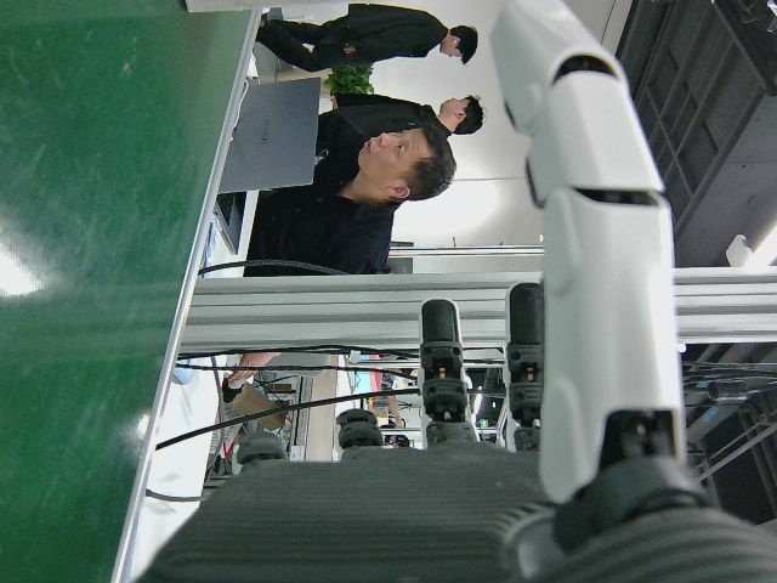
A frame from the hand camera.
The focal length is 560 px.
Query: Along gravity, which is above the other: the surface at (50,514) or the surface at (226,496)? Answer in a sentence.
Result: It's the surface at (226,496).
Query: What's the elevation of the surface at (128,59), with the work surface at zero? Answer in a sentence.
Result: It's 0.0cm up.
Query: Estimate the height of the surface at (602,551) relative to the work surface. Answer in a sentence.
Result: It's 13.9cm up.
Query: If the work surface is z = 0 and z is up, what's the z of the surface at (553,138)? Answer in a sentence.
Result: It's 14.1cm up.
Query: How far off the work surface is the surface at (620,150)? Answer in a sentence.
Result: It's 14.9cm up.
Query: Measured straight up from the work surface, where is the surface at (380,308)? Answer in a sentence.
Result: Its height is 10.5cm.
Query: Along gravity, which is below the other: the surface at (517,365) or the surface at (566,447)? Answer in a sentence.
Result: It's the surface at (566,447).
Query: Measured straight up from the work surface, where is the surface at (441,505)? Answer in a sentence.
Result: Its height is 12.3cm.
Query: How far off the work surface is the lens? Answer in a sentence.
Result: The camera is at 11.7cm.
